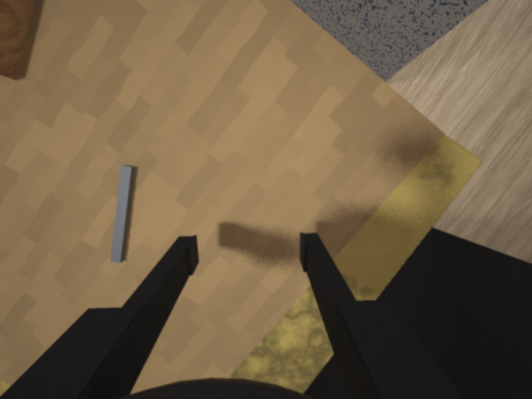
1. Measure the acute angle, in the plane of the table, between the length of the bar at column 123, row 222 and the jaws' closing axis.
Roughly 78 deg.
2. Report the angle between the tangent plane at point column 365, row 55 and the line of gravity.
Roughly 0 deg.
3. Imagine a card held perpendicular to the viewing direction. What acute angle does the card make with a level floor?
Roughly 7 deg.
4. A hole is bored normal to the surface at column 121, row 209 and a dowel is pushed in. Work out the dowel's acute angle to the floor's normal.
Roughly 0 deg.
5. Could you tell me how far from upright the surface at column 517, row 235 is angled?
Roughly 90 deg.
